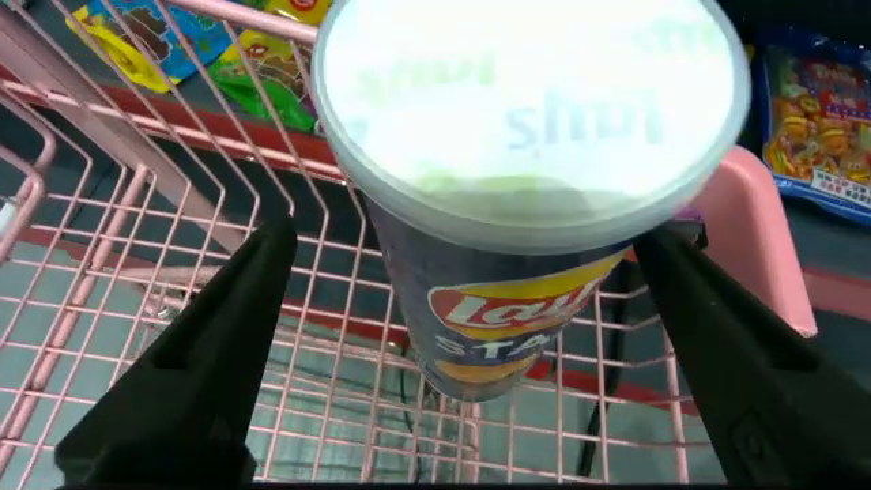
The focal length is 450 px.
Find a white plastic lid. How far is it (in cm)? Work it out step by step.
Position in the image: (534, 121)
Opposite edges: (324, 127), (741, 127)
Apparent size = 741 - 324 = 417 px
Actual size ≈ 6.4 cm
Distance = focal length × actual size / apparent size = 450 × 6.4 / 417 = 6.9 cm
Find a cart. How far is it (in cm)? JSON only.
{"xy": [150, 176], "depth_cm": 32.6}
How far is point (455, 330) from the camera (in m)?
0.110
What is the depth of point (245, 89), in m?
0.400
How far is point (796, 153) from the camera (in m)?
0.421
